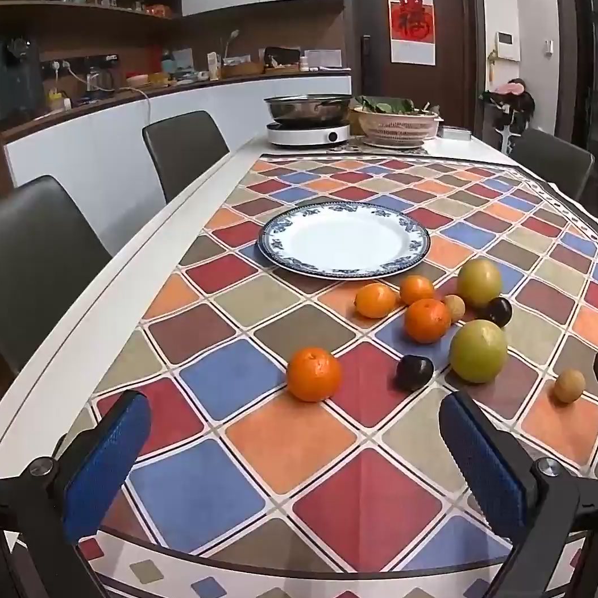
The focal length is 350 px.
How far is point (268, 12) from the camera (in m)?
1.755
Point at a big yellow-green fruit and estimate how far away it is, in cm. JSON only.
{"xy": [480, 345], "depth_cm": 23.4}
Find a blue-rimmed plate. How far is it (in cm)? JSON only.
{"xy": [341, 240], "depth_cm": 45.6}
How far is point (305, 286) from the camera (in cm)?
37.8
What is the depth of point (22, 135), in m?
0.677
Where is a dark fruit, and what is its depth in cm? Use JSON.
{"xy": [414, 370], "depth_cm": 24.4}
